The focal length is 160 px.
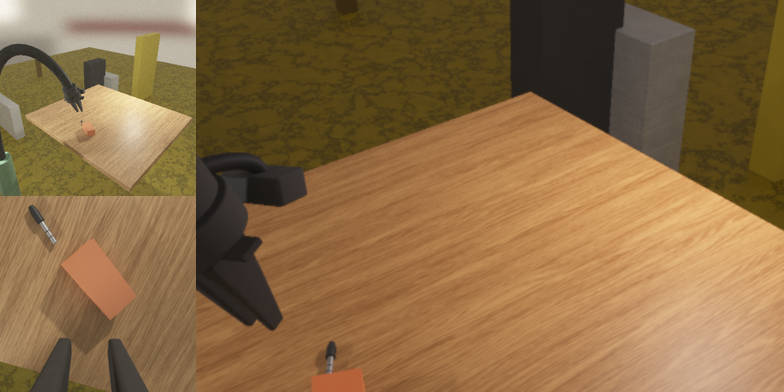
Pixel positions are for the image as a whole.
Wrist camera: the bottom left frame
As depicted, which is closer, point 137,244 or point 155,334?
point 137,244

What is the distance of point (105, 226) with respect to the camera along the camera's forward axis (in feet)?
0.732

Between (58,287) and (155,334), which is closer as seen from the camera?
(58,287)

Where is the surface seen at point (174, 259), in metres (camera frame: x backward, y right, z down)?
(-0.262, 0.117, -0.053)

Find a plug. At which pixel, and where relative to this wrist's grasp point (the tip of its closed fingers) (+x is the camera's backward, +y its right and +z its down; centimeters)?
(41, 223), offset (-10.1, -6.3, -11.5)

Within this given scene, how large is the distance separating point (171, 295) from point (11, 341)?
0.250 metres

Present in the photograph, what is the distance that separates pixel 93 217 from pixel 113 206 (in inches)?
1.19

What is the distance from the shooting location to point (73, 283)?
0.742ft

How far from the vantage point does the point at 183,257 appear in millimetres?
266

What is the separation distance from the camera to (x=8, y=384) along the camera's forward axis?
1.069 m

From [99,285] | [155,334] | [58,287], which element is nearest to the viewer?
[99,285]

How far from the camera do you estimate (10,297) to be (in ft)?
0.677

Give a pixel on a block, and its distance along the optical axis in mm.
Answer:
[99, 278], 196 mm

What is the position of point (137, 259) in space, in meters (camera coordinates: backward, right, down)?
(-0.245, 0.057, -0.051)

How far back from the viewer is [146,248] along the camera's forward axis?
24.5cm

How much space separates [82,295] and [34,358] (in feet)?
0.377

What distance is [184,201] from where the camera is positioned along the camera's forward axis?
24.8 cm

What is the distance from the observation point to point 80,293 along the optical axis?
231mm

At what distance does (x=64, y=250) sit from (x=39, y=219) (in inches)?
1.82
